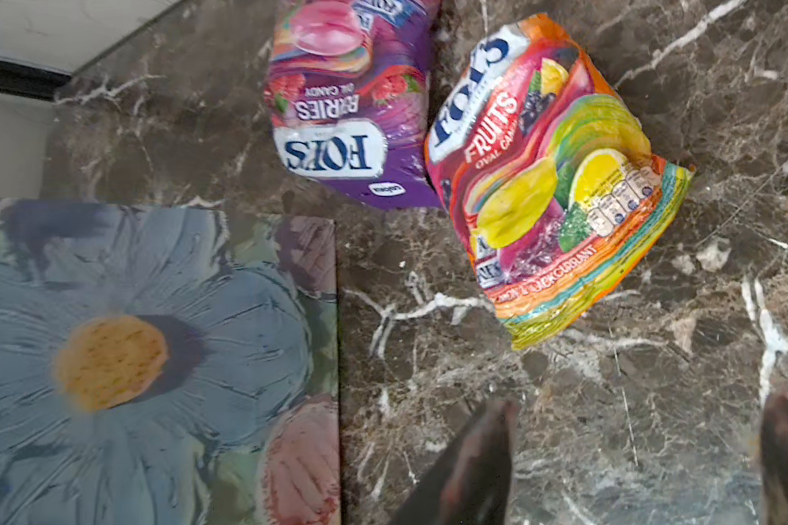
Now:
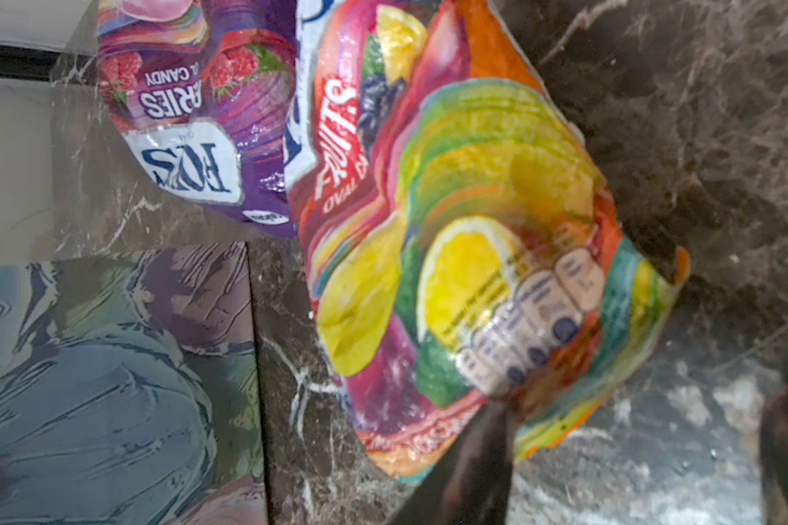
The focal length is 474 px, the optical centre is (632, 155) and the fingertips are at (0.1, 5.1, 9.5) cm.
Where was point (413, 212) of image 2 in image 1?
[563, 152]
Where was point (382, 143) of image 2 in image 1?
[540, 123]
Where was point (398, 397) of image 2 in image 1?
[541, 250]
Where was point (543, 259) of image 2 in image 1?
[635, 166]
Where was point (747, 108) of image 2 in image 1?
[714, 118]
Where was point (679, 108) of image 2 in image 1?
[681, 119]
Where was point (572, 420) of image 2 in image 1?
[627, 266]
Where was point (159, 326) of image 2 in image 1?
[284, 268]
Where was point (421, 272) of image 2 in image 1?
[574, 175]
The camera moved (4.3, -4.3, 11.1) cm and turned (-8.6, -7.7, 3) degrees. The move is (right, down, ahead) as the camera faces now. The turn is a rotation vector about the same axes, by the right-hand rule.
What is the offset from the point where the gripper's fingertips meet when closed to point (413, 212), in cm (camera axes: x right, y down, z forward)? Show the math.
Match in image 1: (563, 152)
Lens distortion: small
With the camera's turn undone = (563, 152) rotated by (8.6, 7.7, -3) degrees = (625, 83)
Disparity in x = 625 - 413 = 212 px
Pixels from centre = 625 - 632 = -7 px
Depth = (focal length * move right - pixels from centre * move ahead) / disparity = (474 * 4.3 - (-7) * 11.1) / 212 = (2038.2 - (-77.7)) / 212 = 2115.9 / 212 = 10.0 cm
Right of the camera = (x - centre x) * depth / focal length = (413 - 632) * 10.0 / 474 = -4.6 cm
Down from the camera = (y - centre y) * depth / focal length = (212 - 155) * 10.0 / 474 = 1.2 cm
From the fingertips = (right, down, depth) - fingertips = (-4.6, 1.2, 10.0) - (0.1, 5.1, 9.5) = (-4.7, -3.9, 0.5) cm
Would the fingertips close on that exact spot? no
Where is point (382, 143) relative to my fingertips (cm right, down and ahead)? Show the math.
Match in image 1: (540, 123)
Lens distortion: small
With the camera's turn undone = (540, 123) rotated by (8.6, 7.7, -3) degrees = (600, 55)
Disparity in x = 600 - 382 = 218 px
Pixels from centre = 600 - 632 = -32 px
Depth = (focal length * move right - pixels from centre * move ahead) / disparity = (474 * 4.3 - (-32) * 11.1) / 218 = (2038.2 - (-355.2)) / 218 = 2393.4 / 218 = 11.0 cm
Right of the camera = (x - centre x) * depth / focal length = (382 - 632) * 11.0 / 474 = -5.8 cm
Down from the camera = (y - centre y) * depth / focal length = (143 - 155) * 11.0 / 474 = -0.3 cm
From the fingertips = (right, down, depth) - fingertips = (-5.8, -0.3, 11.0) - (0.1, 5.1, 9.5) = (-5.9, -5.4, 1.5) cm
Would the fingertips close on that exact spot? no
